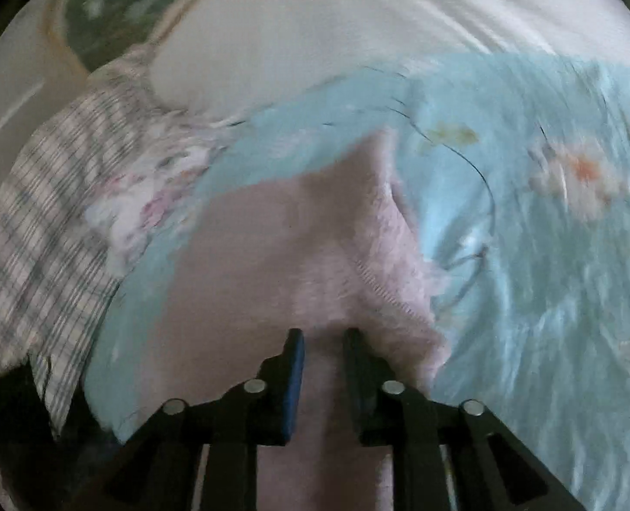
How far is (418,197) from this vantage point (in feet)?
0.718

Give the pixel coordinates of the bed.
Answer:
(565,265)

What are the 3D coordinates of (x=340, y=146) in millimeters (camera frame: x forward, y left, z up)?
(320, -32, 141)

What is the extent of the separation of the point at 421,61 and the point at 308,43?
20.6 centimetres

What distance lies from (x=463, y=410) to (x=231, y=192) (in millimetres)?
316

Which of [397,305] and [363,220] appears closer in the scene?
[397,305]

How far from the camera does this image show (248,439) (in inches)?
2.19

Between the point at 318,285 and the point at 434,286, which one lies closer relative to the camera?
the point at 318,285

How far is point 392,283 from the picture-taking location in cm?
12.1

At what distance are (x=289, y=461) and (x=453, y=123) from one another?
0.333 m

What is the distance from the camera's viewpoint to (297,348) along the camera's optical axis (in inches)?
4.02

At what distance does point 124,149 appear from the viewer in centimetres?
57.7

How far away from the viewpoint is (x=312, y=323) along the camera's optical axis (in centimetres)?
13.1

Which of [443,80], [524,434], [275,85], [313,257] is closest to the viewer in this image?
[524,434]

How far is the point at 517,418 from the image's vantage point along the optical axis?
85mm

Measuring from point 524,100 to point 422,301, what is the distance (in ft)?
0.960

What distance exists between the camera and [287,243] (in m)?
0.191

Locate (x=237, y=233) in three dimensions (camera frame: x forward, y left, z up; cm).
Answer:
(23.5, 7.1, 2.1)
